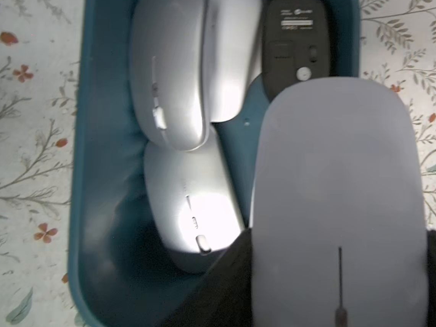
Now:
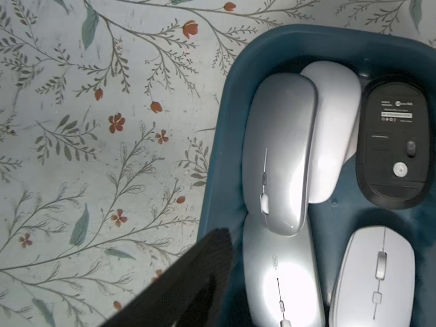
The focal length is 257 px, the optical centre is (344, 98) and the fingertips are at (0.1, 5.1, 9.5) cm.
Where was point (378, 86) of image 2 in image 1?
out of view
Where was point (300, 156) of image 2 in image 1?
[193, 61]
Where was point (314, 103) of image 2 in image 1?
[204, 5]
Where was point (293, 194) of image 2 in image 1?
[190, 102]
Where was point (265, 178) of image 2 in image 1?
[156, 89]
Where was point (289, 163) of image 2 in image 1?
[181, 70]
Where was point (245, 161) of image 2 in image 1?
[133, 79]
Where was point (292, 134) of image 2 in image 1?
[180, 38]
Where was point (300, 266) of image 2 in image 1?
[212, 182]
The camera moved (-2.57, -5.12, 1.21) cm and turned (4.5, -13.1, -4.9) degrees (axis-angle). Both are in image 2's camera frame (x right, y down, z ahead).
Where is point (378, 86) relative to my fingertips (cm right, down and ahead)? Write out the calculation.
Match in image 1: out of view, so can't triangulate
Depth by eye: about 19.9 cm
Right of the camera = (x - centre x) * depth / focal length = (378 - 344) * 19.9 / 257 = 2.6 cm
Down from the camera = (y - centre y) * depth / focal length = (86 - 98) * 19.9 / 257 = -0.9 cm
Offset = (right, down, depth) - fingertips = (2.6, -0.9, 19.9) - (0.1, 5.1, 9.5) = (2.5, -6.0, 10.4) cm
Would the fingertips close on that exact spot? no
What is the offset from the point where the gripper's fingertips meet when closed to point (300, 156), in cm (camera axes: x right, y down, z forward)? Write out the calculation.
Match in image 1: (193, 61)
Lens distortion: small, but non-square pixels can throw off triangulation
Depth by eye: about 16.9 cm
Right of the camera: about -2.9 cm
Down from the camera: about 3.6 cm
Offset = (right, down, depth) - fingertips = (-2.9, 3.6, 16.9) - (0.1, 5.1, 9.5) = (-3.0, -1.5, 7.4) cm
Would the fingertips close on that exact spot? no
